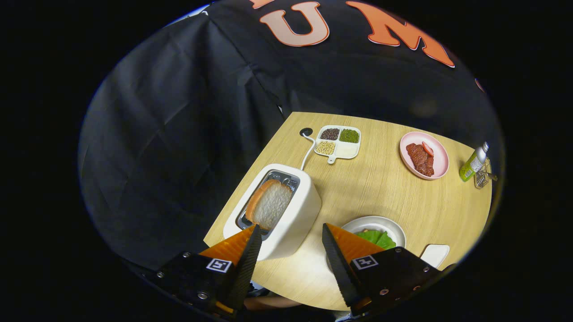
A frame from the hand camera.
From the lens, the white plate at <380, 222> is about 0.29m away.
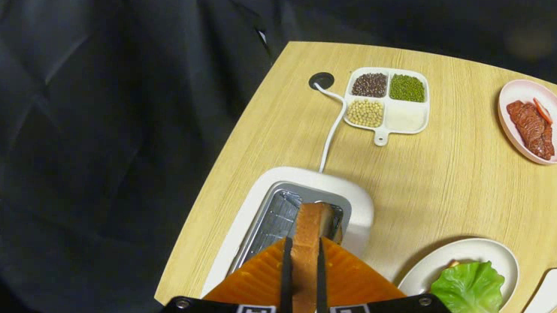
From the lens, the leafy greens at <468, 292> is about 0.20m away.
